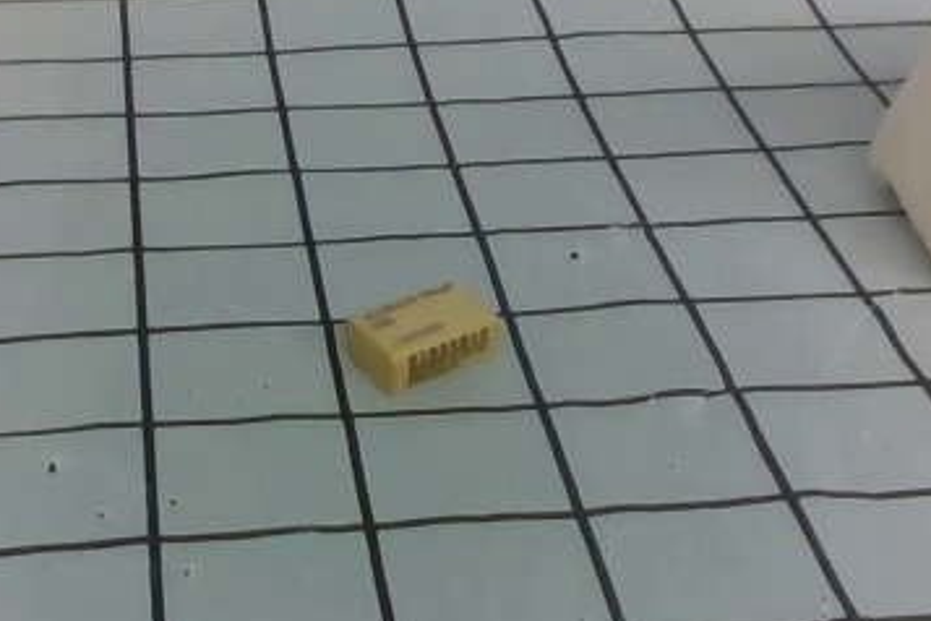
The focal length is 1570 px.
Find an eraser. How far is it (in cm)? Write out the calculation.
Position in the image: (436, 330)
Edge pixels: (356, 362), (488, 307)
Span in the image = sqrt((488 - 356)**2 + (362 - 307)**2) = 143 px
Real span ~ 3.9 cm
Distance = focal length * real span / span in the image = 1570 * 3.9 / 143 = 42.8 cm
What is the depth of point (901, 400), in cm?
41.1
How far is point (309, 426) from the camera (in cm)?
40.0
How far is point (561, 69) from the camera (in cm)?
55.5
